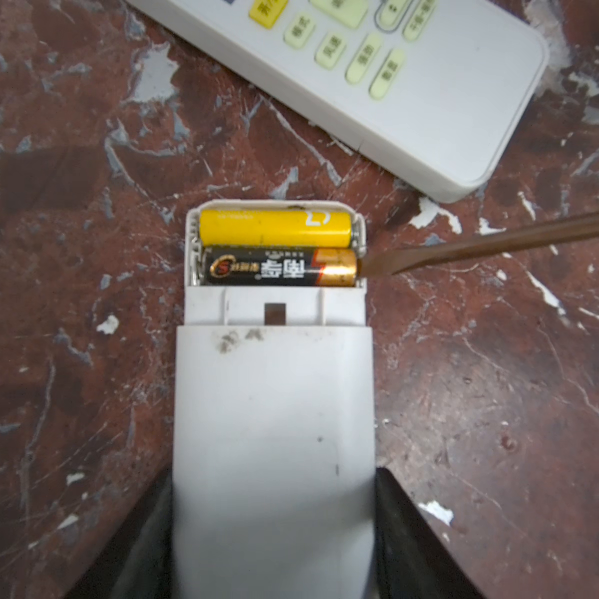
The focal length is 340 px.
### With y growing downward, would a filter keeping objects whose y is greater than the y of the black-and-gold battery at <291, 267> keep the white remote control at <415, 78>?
no

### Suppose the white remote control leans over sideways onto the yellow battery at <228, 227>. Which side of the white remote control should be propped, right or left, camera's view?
left

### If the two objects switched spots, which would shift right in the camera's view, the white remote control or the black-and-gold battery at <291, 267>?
the black-and-gold battery

